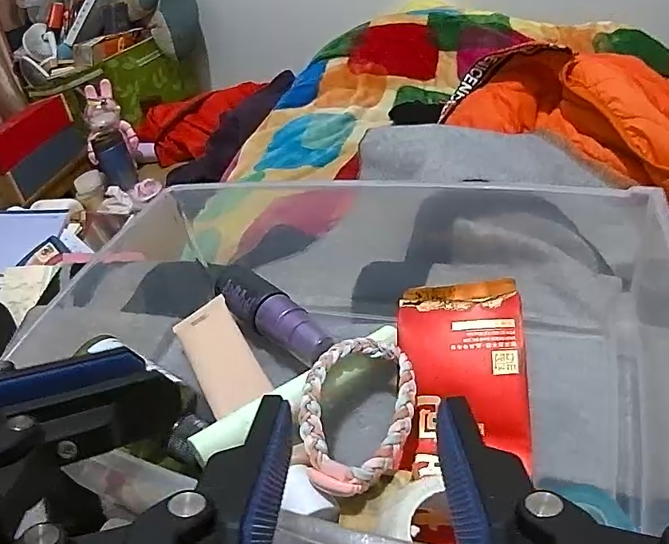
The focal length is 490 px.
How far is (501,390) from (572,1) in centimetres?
163.7

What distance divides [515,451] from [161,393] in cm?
12.9

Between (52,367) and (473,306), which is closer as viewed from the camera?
(52,367)

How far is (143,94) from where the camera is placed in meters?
1.632

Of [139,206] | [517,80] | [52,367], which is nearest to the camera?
[52,367]

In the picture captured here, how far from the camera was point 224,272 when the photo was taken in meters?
0.275

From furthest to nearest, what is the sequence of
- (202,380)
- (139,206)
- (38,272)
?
(139,206) → (38,272) → (202,380)

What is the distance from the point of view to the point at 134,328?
9.92 inches

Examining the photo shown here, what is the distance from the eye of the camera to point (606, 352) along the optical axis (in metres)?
0.206

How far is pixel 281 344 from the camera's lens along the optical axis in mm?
244

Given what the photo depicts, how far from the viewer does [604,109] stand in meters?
0.380

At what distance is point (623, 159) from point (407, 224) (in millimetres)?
276

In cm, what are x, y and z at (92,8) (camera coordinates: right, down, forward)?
(-93.9, -101.8, 154.0)

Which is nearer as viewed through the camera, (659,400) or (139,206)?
(659,400)

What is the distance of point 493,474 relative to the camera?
0.282 ft

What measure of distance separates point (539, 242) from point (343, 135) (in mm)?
511

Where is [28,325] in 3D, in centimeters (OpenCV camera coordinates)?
(-23.5, 3.9, 32.3)

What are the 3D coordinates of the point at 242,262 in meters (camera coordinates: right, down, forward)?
(-0.054, -0.006, 0.285)

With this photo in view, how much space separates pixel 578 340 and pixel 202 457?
0.177m

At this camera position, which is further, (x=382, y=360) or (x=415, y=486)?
(x=382, y=360)

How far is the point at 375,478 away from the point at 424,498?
0.025m

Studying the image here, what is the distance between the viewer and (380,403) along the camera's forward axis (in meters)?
0.208

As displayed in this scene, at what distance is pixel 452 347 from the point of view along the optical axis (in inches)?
7.86
